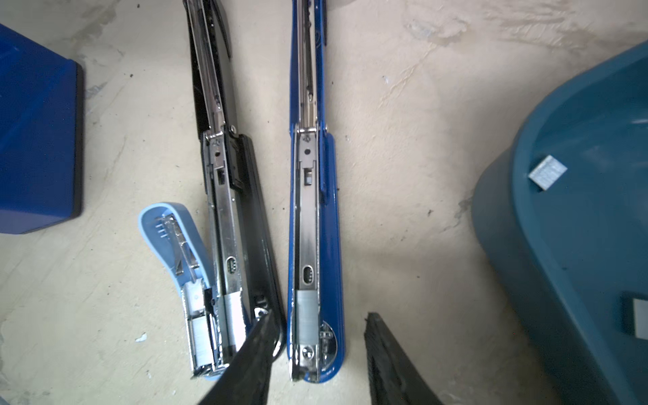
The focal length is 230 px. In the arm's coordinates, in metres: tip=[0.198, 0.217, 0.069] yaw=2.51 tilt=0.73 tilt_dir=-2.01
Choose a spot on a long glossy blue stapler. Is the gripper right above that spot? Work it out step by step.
Long glossy blue stapler: at (316, 245)
Where the gripper would land: (330, 307)
Gap right in the picture: about -0.006 m
Gap up in the picture: about 0.034 m
Picture right, in the arm's axes = (cos(yaw), sin(yaw)) = (cos(2.51), sin(2.51)) = (-0.807, 0.590)
Picture up, in the arm's axes = (-sin(yaw), cos(yaw)) = (-0.590, -0.807)
Move = gap right * picture right + gap up * picture up = -0.006 * (-0.807, 0.590) + 0.034 * (-0.590, -0.807) = (-0.015, -0.031) m
Target = tip + move = (0.198, 0.217) + (-0.015, -0.031) = (0.183, 0.186) m
Distance to move = sqrt((-0.015)^2 + (-0.031)^2) = 0.034 m
Lined up (within 0.02 m)? 0.034 >= 0.02, so no
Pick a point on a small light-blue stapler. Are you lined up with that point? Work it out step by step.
Small light-blue stapler: at (176, 238)
Where the gripper would land: (330, 307)
Gap right in the picture: about -0.103 m
Gap up in the picture: about 0.040 m
Picture right, in the arm's axes = (cos(yaw), sin(yaw)) = (cos(2.51), sin(2.51)) = (-0.807, 0.590)
Picture up, in the arm's axes = (-sin(yaw), cos(yaw)) = (-0.590, -0.807)
Move = gap right * picture right + gap up * picture up = -0.103 * (-0.807, 0.590) + 0.040 * (-0.590, -0.807) = (0.060, -0.093) m
Target = tip + move = (0.198, 0.217) + (0.060, -0.093) = (0.258, 0.124) m
Distance to move = sqrt(0.060^2 + (-0.093)^2) = 0.111 m
Lined up (within 0.02 m)? 0.111 >= 0.02, so no
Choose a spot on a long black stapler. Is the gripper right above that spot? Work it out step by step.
Long black stapler: at (241, 217)
Where the gripper would land: (330, 307)
Gap right in the picture: about -0.058 m
Gap up in the picture: about 0.052 m
Picture right, in the arm's axes = (cos(yaw), sin(yaw)) = (cos(2.51), sin(2.51)) = (-0.807, 0.590)
Picture up, in the arm's axes = (-sin(yaw), cos(yaw)) = (-0.590, -0.807)
Move = gap right * picture right + gap up * picture up = -0.058 * (-0.807, 0.590) + 0.052 * (-0.590, -0.807) = (0.016, -0.076) m
Target = tip + move = (0.198, 0.217) + (0.016, -0.076) = (0.214, 0.141) m
Distance to move = sqrt(0.016^2 + (-0.076)^2) = 0.078 m
Lined up (within 0.02 m)? 0.078 >= 0.02, so no
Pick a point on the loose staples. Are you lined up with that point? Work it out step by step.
Loose staples: at (547, 172)
Where the gripper would land: (330, 307)
Gap right in the picture: about 0.133 m
Gap up in the picture: about 0.074 m
Picture right, in the arm's axes = (cos(yaw), sin(yaw)) = (cos(2.51), sin(2.51)) = (-0.807, 0.590)
Picture up, in the arm's axes = (-sin(yaw), cos(yaw)) = (-0.590, -0.807)
Move = gap right * picture right + gap up * picture up = 0.133 * (-0.807, 0.590) + 0.074 * (-0.590, -0.807) = (-0.151, 0.019) m
Target = tip + move = (0.198, 0.217) + (-0.151, 0.019) = (0.047, 0.236) m
Distance to move = sqrt((-0.151)^2 + 0.019^2) = 0.152 m
Lined up (within 0.02 m)? 0.152 >= 0.02, so no
